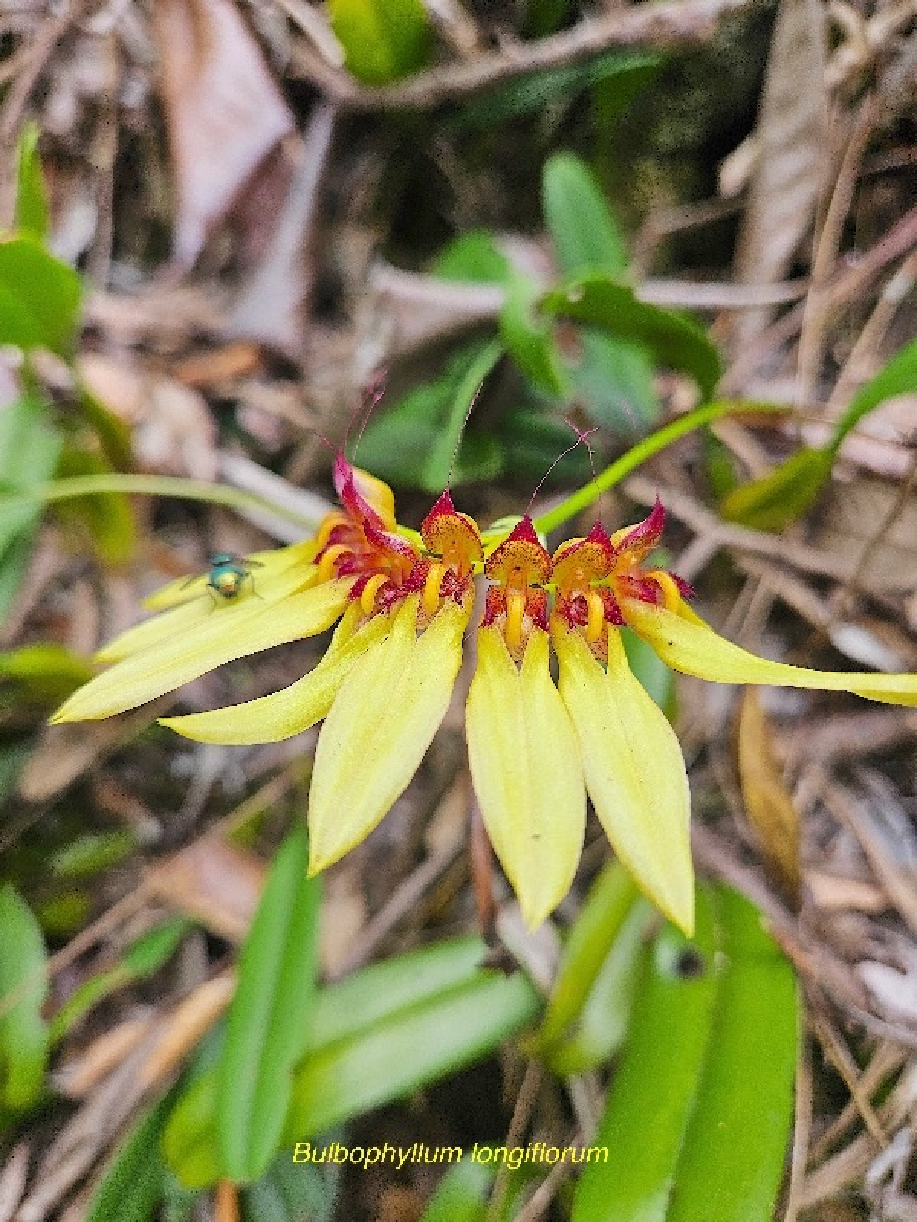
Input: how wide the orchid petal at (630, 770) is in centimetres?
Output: 0.8cm
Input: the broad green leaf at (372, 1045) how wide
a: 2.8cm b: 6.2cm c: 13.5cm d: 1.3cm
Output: d
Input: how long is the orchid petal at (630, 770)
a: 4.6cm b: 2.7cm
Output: b
